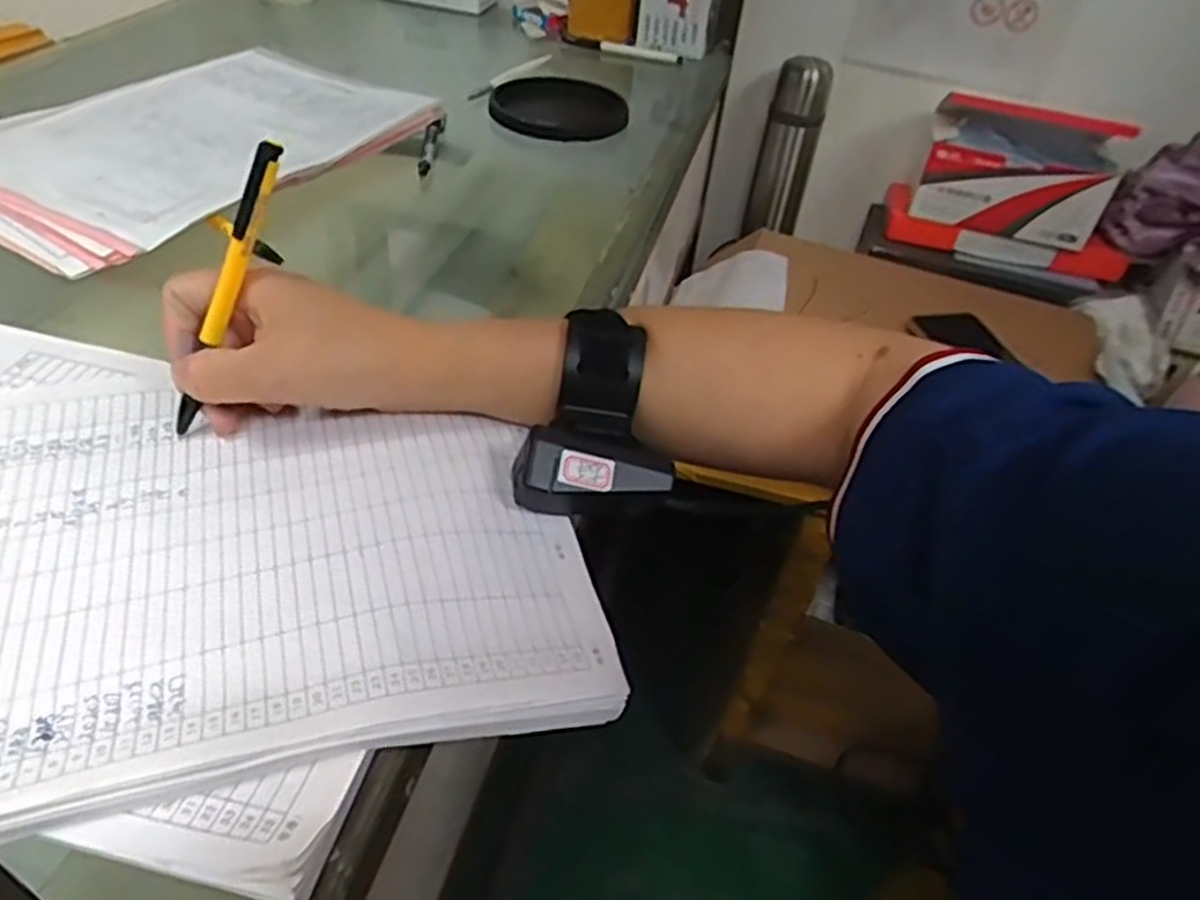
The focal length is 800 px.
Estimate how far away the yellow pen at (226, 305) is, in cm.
34.5
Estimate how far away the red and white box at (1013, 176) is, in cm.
88.9
